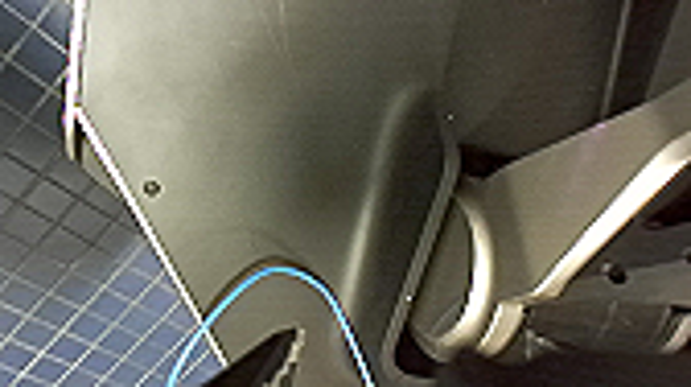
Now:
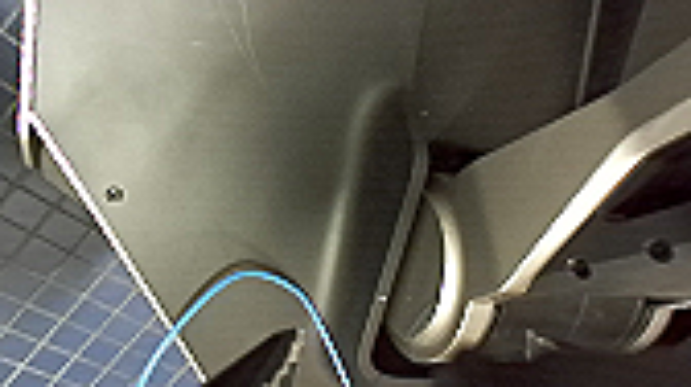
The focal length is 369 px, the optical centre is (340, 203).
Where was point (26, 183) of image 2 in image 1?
[52, 175]
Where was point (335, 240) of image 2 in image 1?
[361, 240]
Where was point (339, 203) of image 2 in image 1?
[367, 203]
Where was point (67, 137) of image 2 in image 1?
[110, 133]
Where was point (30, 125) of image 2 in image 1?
[76, 121]
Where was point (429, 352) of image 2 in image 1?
[456, 352]
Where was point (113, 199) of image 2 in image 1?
[150, 194]
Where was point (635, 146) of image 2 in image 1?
[676, 153]
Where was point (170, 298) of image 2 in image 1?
[202, 292]
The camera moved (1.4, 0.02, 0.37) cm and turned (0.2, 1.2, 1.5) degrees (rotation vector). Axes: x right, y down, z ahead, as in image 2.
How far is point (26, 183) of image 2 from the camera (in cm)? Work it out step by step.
Match in image 1: (52, 175)
Lens distortion: small
Without the rotation = (52, 175) rotated by (-0.2, -1.2, -1.5) degrees = (39, 184)
Shift in x = 39 - 26 = 13 px
Pixels from centre = 39 - 340 = -301 px
Depth = (focal length * move right - pixels from centre * move ahead) / shift = (369 * 1.4 - (-301) * 0.37) / 13 = (516.6 - (-111.37)) / 13 = 627.97 / 13 = 48.3 cm
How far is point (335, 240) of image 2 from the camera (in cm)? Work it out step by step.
Match in image 1: (361, 240)
Lens distortion: small
Without the rotation = (361, 240) rotated by (-0.2, -1.2, -1.5) degrees = (354, 241)
Shift in x = 354 - 335 = 19 px
Pixels from centre = 354 - 340 = 14 px
Depth = (focal length * move right - pixels from centre * move ahead) / shift = (369 * 1.4 - 14 * 0.37) / 19 = (516.6 - 5.18) / 19 = 511.42 / 19 = 26.9 cm
